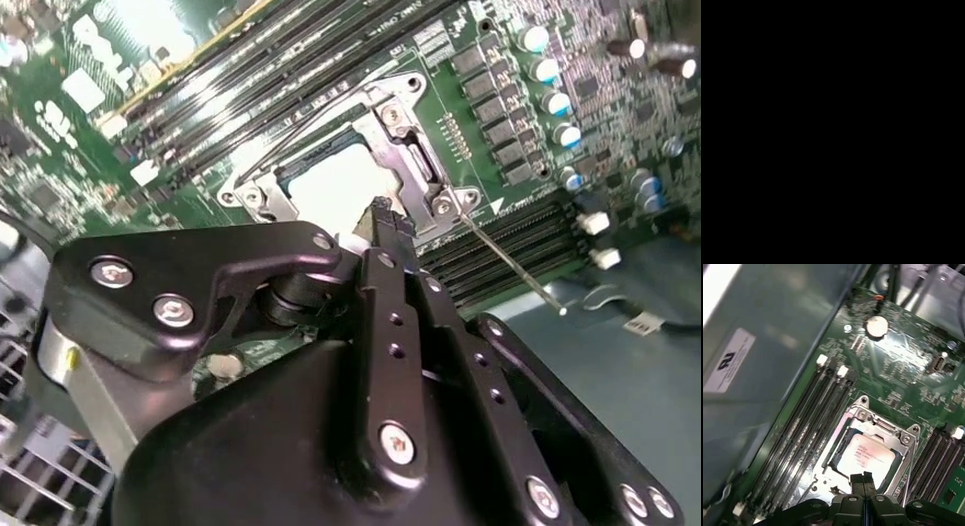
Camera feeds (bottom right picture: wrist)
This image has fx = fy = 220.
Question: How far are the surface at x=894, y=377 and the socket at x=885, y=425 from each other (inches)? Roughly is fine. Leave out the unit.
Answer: 2

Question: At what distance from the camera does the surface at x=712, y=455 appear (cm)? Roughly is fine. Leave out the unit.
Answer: 13

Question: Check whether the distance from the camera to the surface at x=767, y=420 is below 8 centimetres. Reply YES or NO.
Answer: NO.

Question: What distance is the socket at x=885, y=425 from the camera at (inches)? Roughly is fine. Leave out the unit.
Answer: 8

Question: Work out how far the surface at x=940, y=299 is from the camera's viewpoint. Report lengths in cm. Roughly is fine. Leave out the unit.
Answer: 22

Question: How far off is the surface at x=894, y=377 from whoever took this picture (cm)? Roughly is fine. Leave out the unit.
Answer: 20

